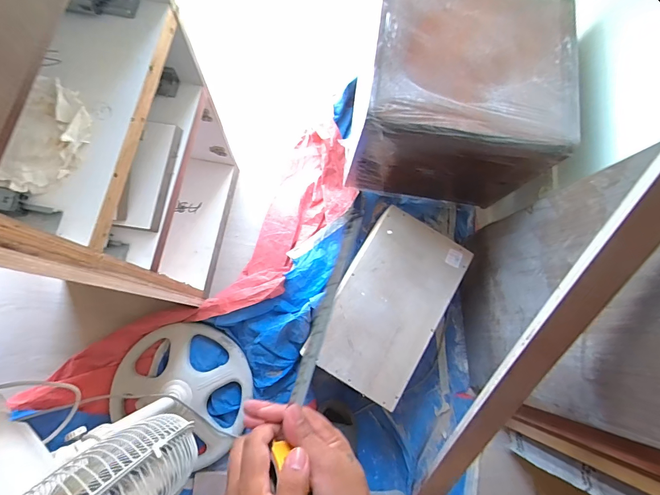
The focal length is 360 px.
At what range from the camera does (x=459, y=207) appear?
125.0 centimetres

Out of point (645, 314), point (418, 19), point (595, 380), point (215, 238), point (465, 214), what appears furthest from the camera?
point (465, 214)

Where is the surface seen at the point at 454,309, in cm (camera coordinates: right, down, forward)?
(39.8, 19.7, 120.4)

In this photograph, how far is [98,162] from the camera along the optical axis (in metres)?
0.512

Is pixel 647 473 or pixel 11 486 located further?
pixel 647 473

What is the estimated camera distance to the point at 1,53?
282 mm

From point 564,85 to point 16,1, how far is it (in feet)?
3.158

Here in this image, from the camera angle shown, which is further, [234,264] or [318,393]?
[234,264]

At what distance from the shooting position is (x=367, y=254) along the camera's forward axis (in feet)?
3.360

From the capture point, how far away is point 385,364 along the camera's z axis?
3.215 feet

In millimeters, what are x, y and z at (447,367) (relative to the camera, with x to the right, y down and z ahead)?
(365, 375, 1175)

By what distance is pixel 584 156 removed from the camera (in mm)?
942

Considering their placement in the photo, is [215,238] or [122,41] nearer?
[122,41]

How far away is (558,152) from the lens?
811 mm

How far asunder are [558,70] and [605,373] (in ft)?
2.114

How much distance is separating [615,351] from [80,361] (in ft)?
4.331

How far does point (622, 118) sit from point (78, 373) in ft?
4.969

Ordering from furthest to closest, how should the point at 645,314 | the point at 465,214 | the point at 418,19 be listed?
the point at 465,214
the point at 418,19
the point at 645,314

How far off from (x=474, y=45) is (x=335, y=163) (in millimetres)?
508

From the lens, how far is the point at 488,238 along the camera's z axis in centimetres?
105.8

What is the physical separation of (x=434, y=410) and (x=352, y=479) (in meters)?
0.907

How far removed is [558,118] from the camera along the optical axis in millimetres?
827

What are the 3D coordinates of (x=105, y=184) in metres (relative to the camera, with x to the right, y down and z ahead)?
(-0.328, -0.091, 0.507)
